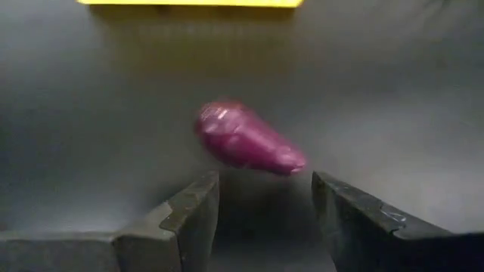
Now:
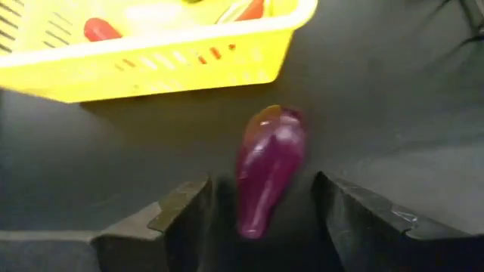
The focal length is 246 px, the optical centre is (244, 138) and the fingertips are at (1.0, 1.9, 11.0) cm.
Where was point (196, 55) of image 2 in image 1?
out of view
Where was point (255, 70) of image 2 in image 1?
out of view
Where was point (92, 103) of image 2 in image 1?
[104, 5]
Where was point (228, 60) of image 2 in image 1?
out of view
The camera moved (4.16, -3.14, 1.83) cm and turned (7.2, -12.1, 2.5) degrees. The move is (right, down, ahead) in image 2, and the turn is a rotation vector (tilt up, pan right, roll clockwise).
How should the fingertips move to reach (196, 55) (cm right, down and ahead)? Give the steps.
In image 1: out of view, so can't triangulate
Depth ≈ 9.3 cm
Right of the camera = (x − centre x) × depth ÷ focal length = (196 − 244) × 9.3 ÷ 246 = -1.8 cm
Down from the camera = (y − centre y) × depth ÷ focal length = (55 − 138) × 9.3 ÷ 246 = -3.1 cm
From the fingertips = (right, down, depth) − fingertips = (-1.8, -3.1, 9.3) − (1.0, 1.9, 11.0) = (-2.8, -5.0, -1.7) cm
Between the fingers? no
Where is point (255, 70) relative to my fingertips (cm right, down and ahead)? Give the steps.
In image 1: out of view, so can't triangulate
Depth ≈ 11.1 cm
Right of the camera = (x − centre x) × depth ÷ focal length = (255 − 244) × 11.1 ÷ 246 = 0.5 cm
Down from the camera = (y − centre y) × depth ÷ focal length = (70 − 138) × 11.1 ÷ 246 = -3.1 cm
From the fingertips = (right, down, depth) − fingertips = (0.5, -3.1, 11.1) − (1.0, 1.9, 11.0) = (-0.5, -5.0, 0.1) cm
Between the fingers? no
